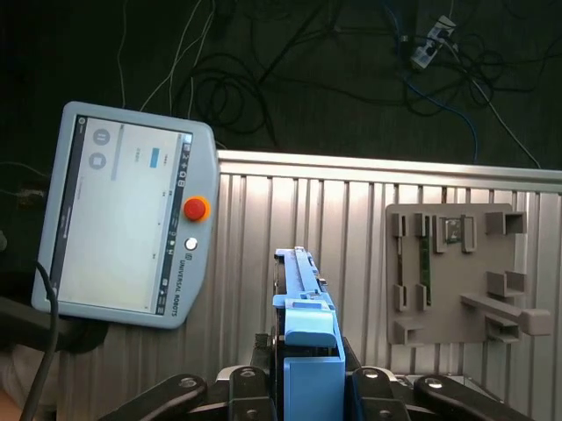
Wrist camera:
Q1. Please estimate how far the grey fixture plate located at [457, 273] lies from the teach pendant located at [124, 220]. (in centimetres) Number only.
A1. 50

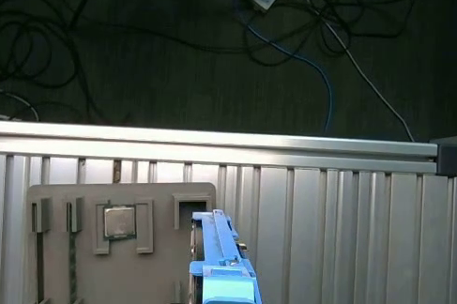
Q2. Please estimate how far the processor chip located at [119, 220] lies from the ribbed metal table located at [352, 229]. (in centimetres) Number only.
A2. 27

